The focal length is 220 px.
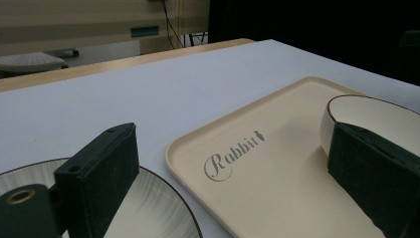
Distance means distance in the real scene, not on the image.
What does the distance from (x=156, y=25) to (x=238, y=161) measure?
1454 millimetres

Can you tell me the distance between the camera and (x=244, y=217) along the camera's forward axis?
0.18 m

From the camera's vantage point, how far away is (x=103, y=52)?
191.8 centimetres

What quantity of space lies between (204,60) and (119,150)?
423mm

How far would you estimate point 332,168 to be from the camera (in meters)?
0.09

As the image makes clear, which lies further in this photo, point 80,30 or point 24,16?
point 80,30

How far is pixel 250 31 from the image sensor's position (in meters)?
1.24

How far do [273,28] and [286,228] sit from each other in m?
1.12

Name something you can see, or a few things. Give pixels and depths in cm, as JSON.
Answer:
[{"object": "bowl", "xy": [378, 111], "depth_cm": 24.9}, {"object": "tray", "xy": [278, 164], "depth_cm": 23.6}]

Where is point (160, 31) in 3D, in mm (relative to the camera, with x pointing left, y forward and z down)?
(344, 1502, -604)

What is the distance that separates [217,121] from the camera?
0.902 ft

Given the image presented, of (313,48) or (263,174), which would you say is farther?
(313,48)

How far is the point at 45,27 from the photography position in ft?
3.55

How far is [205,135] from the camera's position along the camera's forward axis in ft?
0.85

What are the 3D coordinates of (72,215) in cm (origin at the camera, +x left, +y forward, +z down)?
(3.9, 6.1, 2.7)

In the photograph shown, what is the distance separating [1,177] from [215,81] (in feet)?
1.01

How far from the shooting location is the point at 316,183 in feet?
0.73

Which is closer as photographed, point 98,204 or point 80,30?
point 98,204
